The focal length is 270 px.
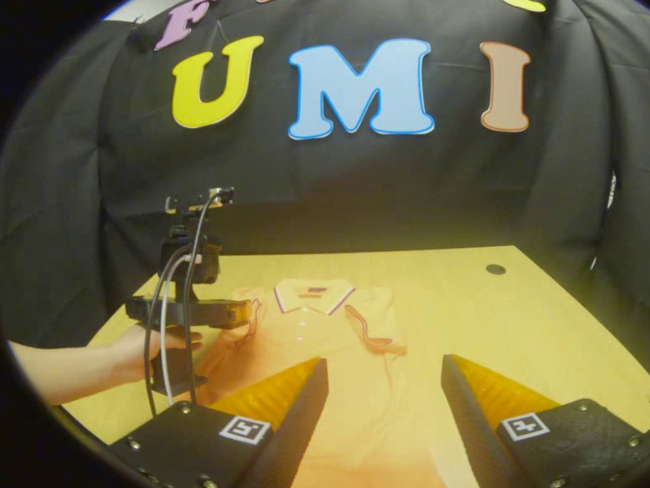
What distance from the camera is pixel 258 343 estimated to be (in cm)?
42.9

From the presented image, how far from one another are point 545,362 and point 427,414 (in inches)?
9.09

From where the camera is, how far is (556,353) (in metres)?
0.285

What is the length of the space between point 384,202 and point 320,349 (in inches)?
17.18

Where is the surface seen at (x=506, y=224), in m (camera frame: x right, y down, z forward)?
(0.527, -0.070, 0.642)

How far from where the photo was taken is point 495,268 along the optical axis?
57.5 cm

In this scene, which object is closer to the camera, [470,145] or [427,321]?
[427,321]

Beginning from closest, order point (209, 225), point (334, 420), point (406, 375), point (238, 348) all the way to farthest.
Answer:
point (334, 420)
point (406, 375)
point (238, 348)
point (209, 225)

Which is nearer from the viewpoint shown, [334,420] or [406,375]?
[334,420]

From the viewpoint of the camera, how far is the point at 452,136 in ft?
1.779

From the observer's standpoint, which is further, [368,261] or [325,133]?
[368,261]

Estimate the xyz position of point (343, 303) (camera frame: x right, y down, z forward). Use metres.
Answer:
(0.034, 0.133, 0.516)

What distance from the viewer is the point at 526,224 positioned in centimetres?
61.2

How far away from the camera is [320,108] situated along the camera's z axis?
1.849ft

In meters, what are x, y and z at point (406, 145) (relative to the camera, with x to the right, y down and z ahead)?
(0.185, -0.270, 0.576)

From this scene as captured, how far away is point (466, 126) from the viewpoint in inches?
20.55

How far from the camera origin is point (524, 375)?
10.78 inches

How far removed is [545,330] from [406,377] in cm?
29.5

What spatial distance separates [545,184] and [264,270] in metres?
0.829

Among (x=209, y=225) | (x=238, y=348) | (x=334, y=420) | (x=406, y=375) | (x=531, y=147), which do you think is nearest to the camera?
(x=334, y=420)

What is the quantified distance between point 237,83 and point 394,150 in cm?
47.6

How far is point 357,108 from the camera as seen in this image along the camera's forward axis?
0.549 metres

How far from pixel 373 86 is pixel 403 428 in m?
0.738
